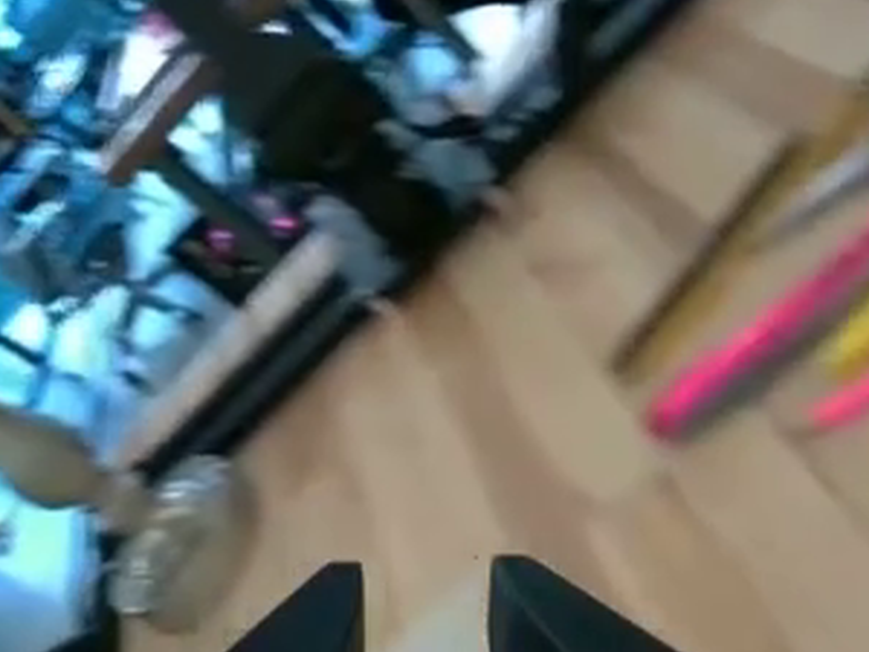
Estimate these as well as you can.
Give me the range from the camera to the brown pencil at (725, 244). It's roughly 17.8 inches from the lens.
